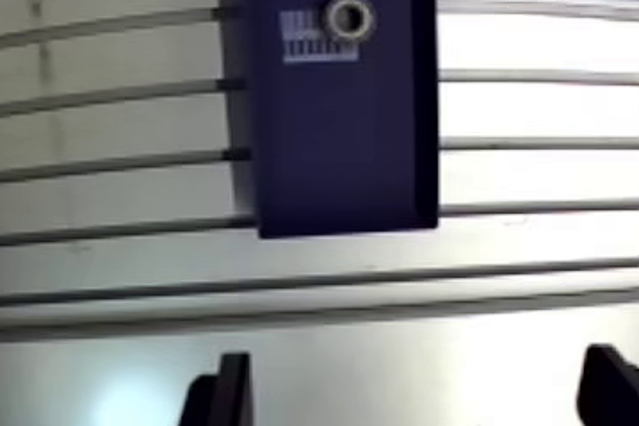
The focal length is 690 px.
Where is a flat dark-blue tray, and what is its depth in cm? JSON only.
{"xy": [340, 150], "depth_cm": 46.9}
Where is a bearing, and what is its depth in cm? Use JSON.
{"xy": [349, 18], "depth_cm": 43.0}
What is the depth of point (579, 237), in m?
0.507
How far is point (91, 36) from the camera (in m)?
0.435
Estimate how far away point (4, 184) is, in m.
0.474
